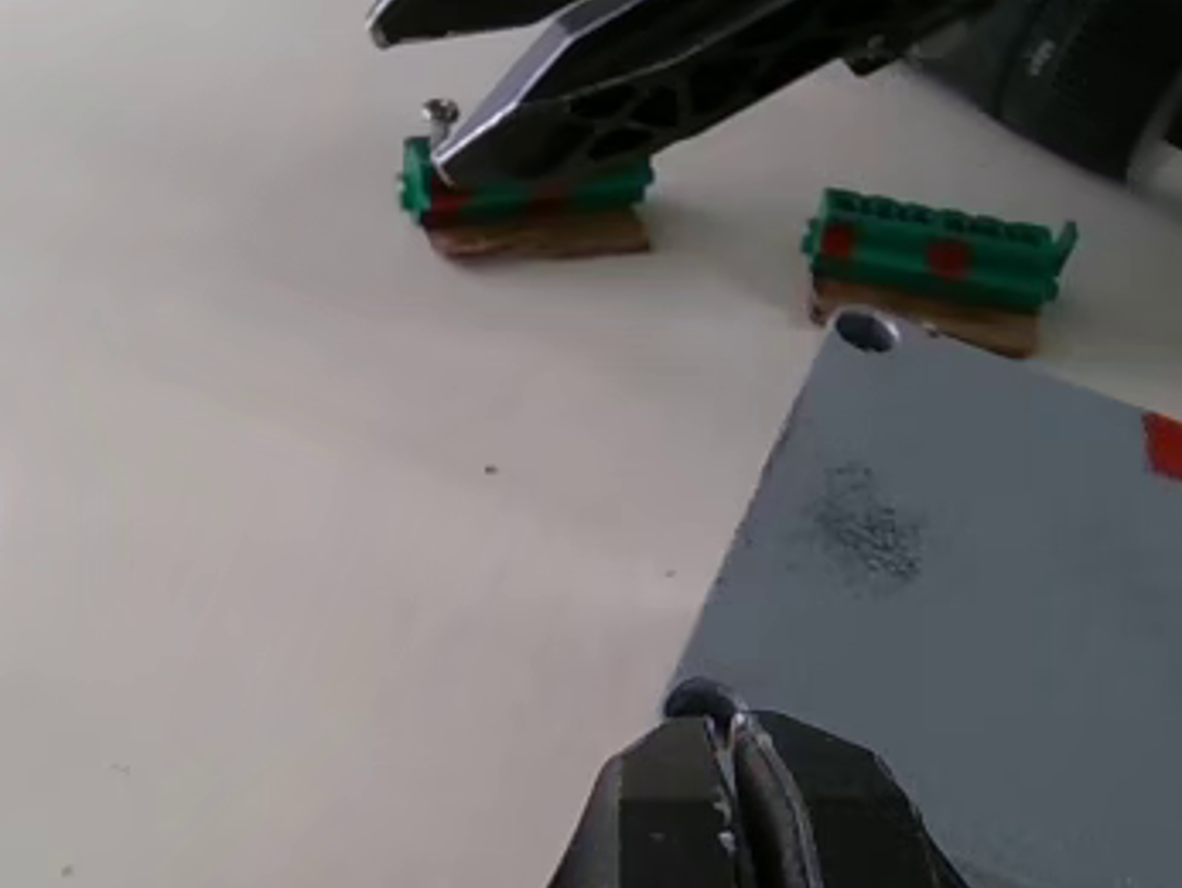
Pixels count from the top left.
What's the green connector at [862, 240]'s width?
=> 1.5 cm
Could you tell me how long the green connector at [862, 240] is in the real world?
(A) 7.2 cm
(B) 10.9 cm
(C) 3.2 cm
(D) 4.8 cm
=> (D) 4.8 cm
